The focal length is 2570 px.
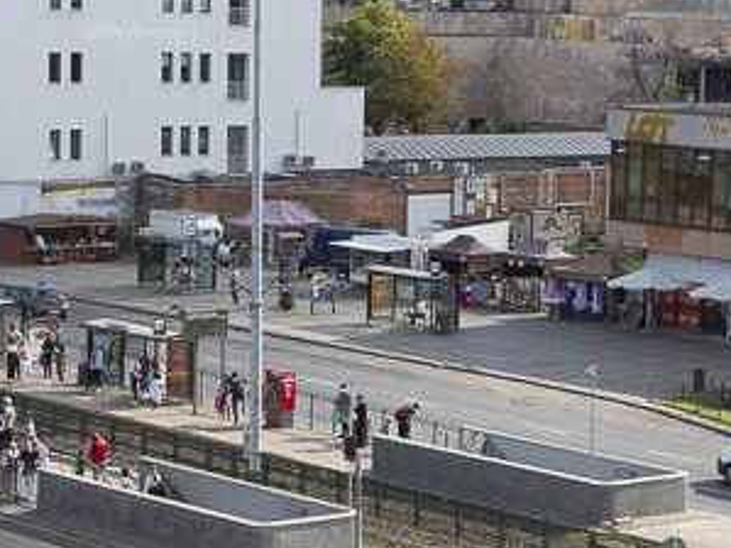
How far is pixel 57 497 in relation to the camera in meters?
50.8

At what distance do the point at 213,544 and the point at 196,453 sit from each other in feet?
33.8

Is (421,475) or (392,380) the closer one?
(421,475)

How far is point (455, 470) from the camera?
54181 mm

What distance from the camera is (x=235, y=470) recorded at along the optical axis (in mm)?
55183

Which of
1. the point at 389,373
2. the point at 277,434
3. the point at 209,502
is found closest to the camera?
the point at 209,502

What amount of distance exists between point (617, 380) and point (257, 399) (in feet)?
75.5

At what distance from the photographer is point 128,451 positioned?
2297 inches

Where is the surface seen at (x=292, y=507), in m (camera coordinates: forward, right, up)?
(48.10, -1.37, -4.37)

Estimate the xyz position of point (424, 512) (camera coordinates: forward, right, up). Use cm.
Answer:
(5085, 116, -473)

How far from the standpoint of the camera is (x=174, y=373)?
2623 inches

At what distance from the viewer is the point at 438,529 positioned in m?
50.1

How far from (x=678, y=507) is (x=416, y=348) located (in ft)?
90.3

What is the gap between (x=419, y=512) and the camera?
50823mm

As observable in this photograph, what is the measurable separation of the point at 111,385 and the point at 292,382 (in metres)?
7.19

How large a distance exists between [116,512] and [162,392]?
56.9 feet

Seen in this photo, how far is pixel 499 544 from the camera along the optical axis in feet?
159

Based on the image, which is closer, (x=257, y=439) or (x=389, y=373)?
(x=257, y=439)

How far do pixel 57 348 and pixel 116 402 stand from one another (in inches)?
190

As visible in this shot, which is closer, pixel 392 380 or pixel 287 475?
pixel 287 475

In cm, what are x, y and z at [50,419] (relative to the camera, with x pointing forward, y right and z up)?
(6147, -750, -347)

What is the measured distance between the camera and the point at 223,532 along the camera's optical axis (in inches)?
1838

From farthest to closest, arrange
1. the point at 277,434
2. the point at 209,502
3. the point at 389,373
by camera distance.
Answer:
the point at 389,373
the point at 277,434
the point at 209,502
